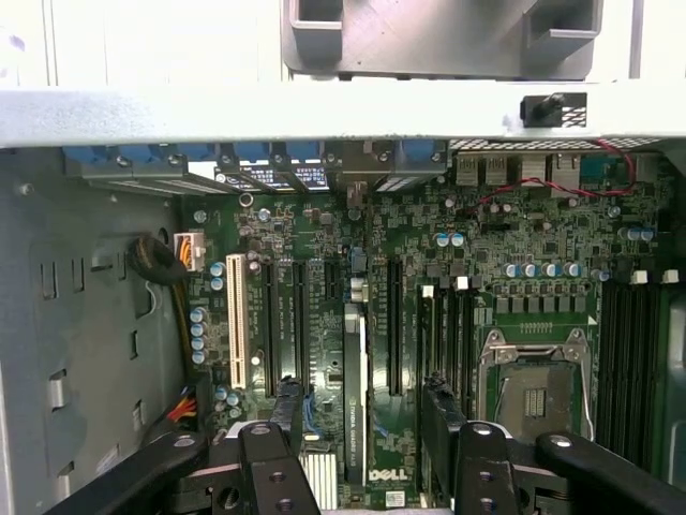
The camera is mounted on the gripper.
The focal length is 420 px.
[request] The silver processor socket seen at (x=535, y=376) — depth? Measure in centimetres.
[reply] Its depth is about 28.2 centimetres.
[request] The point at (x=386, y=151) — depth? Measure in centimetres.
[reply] Its depth is about 16.3 centimetres.
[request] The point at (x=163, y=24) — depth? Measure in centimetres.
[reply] Its depth is about 28.5 centimetres.
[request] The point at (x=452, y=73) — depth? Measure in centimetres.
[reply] Its depth is about 28.4 centimetres.
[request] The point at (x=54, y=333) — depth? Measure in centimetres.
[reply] Its depth is about 16.0 centimetres.
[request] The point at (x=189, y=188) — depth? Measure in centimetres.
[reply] Its depth is about 22.5 centimetres.
